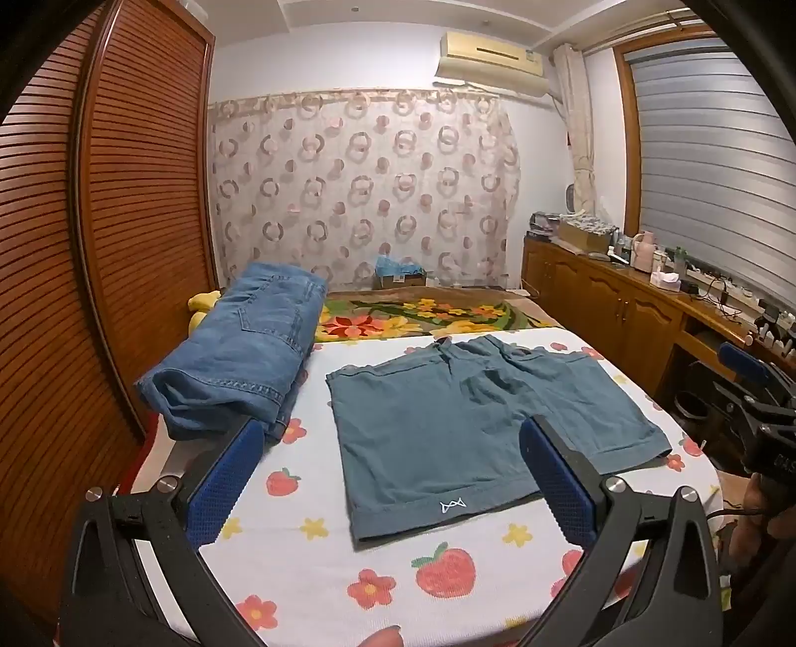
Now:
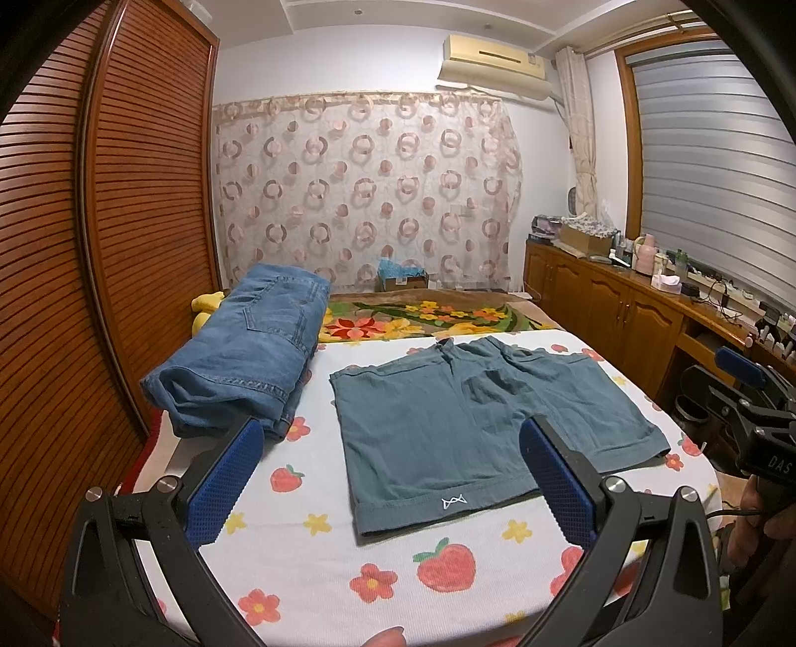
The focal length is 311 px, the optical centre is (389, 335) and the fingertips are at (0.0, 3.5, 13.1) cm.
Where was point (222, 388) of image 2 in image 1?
[216, 390]
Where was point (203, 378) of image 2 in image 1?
[197, 381]
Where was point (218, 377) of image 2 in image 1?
[212, 379]
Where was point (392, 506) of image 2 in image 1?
[390, 510]
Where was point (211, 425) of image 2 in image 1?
[205, 428]
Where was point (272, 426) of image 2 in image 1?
[268, 429]
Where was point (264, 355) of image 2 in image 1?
[258, 356]
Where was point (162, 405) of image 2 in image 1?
[156, 408]
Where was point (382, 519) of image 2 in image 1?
[379, 523]
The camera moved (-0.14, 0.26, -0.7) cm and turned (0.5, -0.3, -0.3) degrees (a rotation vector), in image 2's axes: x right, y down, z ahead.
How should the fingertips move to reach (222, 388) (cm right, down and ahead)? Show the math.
Same point in image 1: (216, 390)
Lens distortion: too large to triangulate
Estimated depth: about 26.9 cm
Right of the camera: about -16.3 cm
Down from the camera: about 5.2 cm
Offset = (right, down, depth) - fingertips = (-16.3, 5.2, 26.9) - (0.0, 3.5, 13.1) = (-16.3, 1.7, 13.8) cm
Between the fingers? no
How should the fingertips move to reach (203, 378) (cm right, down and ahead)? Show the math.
Same point in image 1: (197, 381)
Lens distortion: too large to triangulate
Estimated depth: about 26.9 cm
Right of the camera: about -18.7 cm
Down from the camera: about 4.4 cm
Offset = (right, down, depth) - fingertips = (-18.7, 4.4, 26.9) - (0.0, 3.5, 13.1) = (-18.7, 0.9, 13.8) cm
Between the fingers? no
